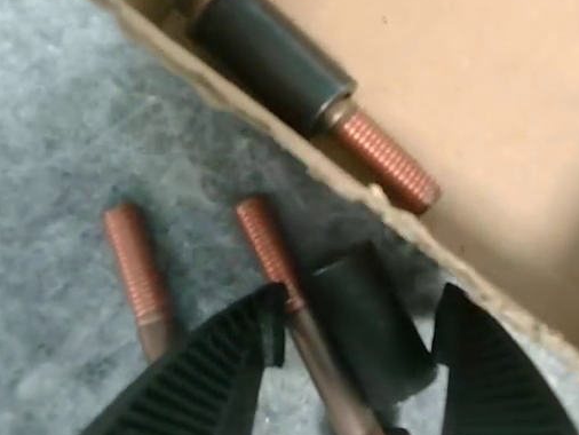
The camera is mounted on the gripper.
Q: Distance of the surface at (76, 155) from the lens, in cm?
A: Approx. 13.9 cm.
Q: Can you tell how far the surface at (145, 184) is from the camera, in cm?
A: Approx. 13.7 cm.
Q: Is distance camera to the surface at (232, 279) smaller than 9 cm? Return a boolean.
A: False
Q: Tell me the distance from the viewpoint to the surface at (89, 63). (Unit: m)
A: Approx. 0.140 m.
